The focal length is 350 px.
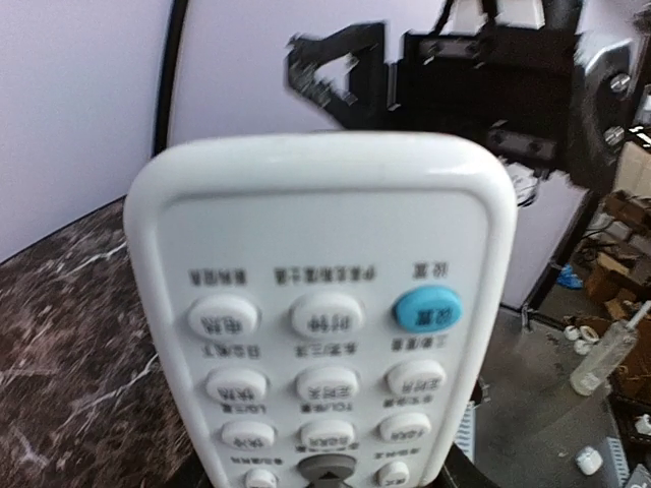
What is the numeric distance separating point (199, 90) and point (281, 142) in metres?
0.87

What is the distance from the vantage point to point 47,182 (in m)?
0.54

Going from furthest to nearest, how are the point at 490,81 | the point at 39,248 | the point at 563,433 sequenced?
the point at 39,248, the point at 563,433, the point at 490,81

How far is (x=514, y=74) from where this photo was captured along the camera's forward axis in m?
0.13

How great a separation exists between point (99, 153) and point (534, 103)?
31.55 inches

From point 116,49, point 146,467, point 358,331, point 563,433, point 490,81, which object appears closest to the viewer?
point 358,331

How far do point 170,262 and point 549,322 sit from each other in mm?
945

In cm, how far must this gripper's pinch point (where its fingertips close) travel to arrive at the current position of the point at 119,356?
42.7

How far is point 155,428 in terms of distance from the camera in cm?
8.1

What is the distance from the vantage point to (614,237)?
3038 millimetres

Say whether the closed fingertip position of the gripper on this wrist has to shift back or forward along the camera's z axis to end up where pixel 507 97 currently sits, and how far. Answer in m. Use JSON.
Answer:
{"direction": "forward", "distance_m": 0.046}

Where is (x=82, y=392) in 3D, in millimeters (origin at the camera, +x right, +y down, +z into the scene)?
(-293, 184, 341)

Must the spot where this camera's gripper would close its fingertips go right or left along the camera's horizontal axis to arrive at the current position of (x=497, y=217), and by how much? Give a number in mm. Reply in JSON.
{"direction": "right", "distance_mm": 22}

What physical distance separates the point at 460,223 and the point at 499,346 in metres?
0.71

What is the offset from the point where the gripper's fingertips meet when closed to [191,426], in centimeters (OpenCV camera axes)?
(-2.5, -2.1, -3.7)

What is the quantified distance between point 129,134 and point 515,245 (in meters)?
0.93

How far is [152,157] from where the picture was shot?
2.782ft

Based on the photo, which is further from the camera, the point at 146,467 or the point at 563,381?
the point at 563,381

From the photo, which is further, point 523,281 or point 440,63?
point 523,281

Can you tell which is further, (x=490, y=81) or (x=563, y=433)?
(x=563, y=433)

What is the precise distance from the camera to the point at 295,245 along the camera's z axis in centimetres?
4.3

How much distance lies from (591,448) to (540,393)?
0.499 feet

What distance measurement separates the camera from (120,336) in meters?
0.44

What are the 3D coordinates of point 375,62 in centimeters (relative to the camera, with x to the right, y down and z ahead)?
(3.0, -9.4, 16.1)

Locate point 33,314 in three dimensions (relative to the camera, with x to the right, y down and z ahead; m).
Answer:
(-0.436, 0.106, 0.405)

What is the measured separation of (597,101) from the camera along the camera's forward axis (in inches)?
3.80

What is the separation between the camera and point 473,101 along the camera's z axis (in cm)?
15.1
